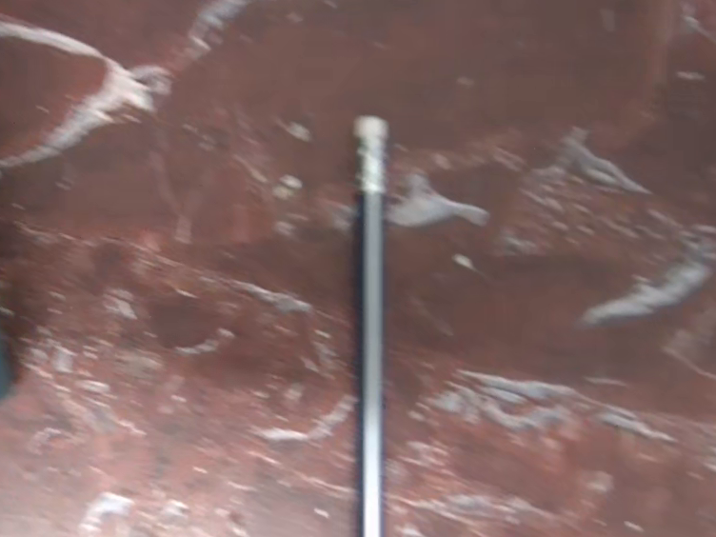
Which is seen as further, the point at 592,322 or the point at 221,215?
the point at 592,322

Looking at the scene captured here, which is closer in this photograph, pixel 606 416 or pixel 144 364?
pixel 144 364

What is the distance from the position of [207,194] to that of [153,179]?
1.6cm

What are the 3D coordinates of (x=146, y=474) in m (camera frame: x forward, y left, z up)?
(0.180, 0.061, -0.057)

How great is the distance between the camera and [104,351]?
178mm

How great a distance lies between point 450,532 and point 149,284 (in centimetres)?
10.7

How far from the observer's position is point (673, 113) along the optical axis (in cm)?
21.2

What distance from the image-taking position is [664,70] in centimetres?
21.2

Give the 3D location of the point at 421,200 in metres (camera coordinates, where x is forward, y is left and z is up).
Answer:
(0.198, -0.015, 0.018)

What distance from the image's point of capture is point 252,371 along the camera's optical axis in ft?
0.61

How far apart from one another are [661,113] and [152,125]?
13.8 cm

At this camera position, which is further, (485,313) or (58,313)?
(485,313)

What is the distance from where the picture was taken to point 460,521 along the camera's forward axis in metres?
0.20

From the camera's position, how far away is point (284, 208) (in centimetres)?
19.0

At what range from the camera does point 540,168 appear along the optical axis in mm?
205

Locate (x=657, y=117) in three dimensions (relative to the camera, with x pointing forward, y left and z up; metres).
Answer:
(0.212, -0.074, 0.038)

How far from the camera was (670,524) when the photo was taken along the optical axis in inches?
8.27

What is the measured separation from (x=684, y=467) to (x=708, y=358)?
0.092 ft

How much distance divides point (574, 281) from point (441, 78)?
6.3cm

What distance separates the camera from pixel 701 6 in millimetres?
214

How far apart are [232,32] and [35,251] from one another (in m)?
0.08
